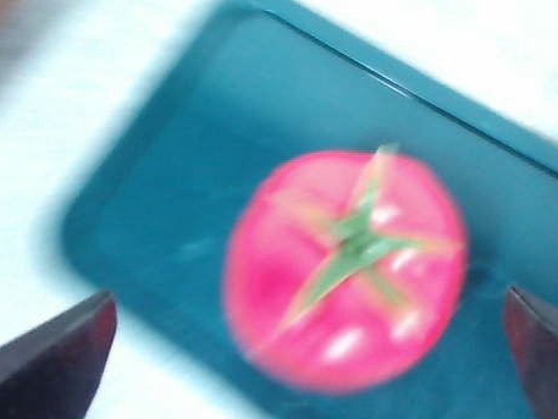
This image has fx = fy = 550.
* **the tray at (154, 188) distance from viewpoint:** 10.1 inches
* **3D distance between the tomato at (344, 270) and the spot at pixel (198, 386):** 4.1 inches
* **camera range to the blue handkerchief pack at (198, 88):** no blue handkerchief pack in view
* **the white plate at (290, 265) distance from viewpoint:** not in frame
